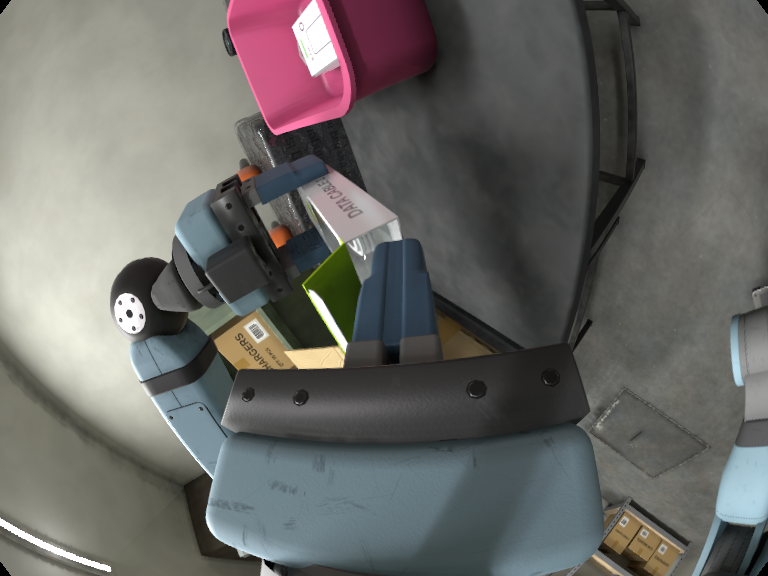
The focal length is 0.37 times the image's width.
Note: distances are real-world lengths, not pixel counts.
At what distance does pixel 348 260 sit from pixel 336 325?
28mm

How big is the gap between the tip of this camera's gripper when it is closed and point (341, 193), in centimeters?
6.4

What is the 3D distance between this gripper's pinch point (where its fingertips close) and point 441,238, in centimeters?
26.7

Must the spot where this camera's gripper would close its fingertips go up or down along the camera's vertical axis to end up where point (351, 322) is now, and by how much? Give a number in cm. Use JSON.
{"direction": "down", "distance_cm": 2.4}

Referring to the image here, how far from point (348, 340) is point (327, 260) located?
4.5cm

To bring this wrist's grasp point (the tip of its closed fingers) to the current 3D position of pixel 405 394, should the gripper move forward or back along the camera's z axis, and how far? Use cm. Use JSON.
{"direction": "back", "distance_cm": 6.9}

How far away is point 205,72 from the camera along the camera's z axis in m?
0.751

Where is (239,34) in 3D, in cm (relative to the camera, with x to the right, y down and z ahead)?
(-20.6, -36.1, 25.1)

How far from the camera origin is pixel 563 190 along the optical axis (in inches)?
7.36

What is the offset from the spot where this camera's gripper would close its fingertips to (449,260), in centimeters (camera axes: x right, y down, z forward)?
(8.4, -3.2, 26.6)

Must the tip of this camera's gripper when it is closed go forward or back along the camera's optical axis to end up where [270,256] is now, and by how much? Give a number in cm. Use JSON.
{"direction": "forward", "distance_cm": 6.3}

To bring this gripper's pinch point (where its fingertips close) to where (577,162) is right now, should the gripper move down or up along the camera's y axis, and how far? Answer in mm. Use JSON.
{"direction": "up", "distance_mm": 85}

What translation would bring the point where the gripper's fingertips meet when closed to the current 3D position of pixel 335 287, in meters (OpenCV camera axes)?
(-0.030, 0.007, -0.012)

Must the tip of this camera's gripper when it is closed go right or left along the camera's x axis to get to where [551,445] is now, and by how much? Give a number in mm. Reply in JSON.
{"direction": "right", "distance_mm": 24}

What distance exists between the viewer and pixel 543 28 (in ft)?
0.361

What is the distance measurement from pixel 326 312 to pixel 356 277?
0.084 feet

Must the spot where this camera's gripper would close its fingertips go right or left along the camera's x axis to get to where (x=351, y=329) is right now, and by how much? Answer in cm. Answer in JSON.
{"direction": "left", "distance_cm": 2.5}

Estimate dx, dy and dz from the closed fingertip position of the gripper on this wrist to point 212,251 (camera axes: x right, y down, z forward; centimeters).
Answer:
(-12.7, -1.8, 3.9)

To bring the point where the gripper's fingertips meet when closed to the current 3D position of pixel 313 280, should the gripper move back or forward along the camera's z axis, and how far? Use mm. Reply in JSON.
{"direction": "back", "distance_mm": 23}

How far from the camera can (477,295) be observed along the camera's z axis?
0.387 meters
